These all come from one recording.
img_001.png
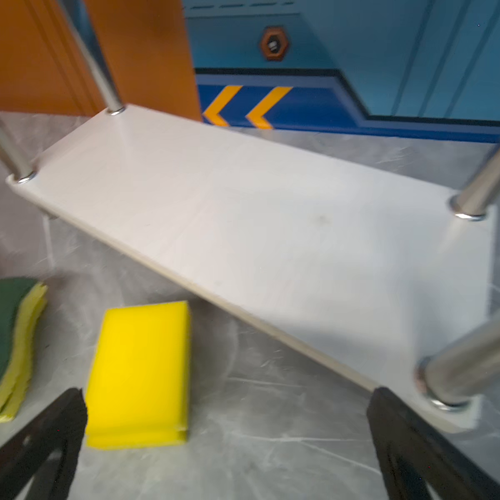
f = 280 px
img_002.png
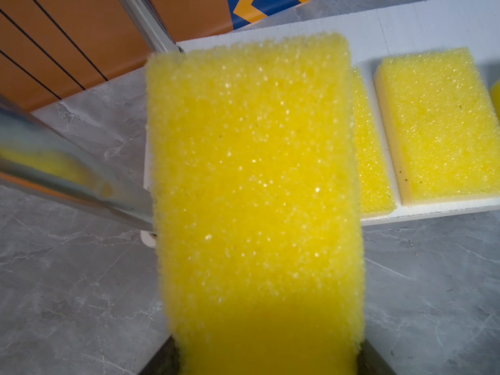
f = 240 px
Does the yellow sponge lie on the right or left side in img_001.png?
Left.
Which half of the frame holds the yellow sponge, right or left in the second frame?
Right.
